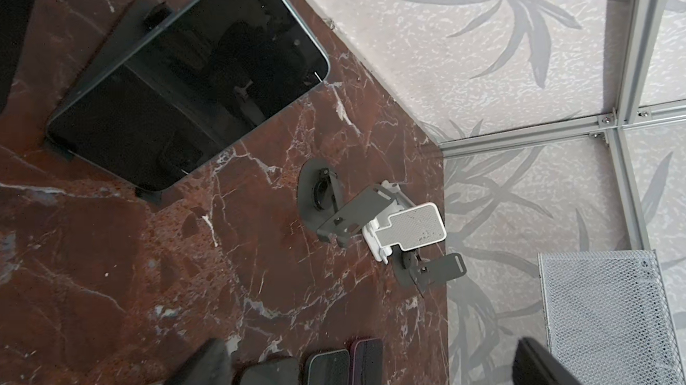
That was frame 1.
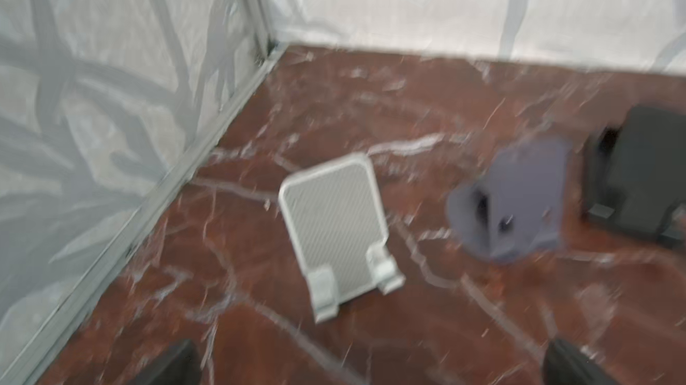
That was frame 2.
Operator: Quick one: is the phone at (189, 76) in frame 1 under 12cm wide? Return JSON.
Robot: {"answer": true}
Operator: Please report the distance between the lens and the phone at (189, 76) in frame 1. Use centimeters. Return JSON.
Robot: {"answer_cm": 18.2}
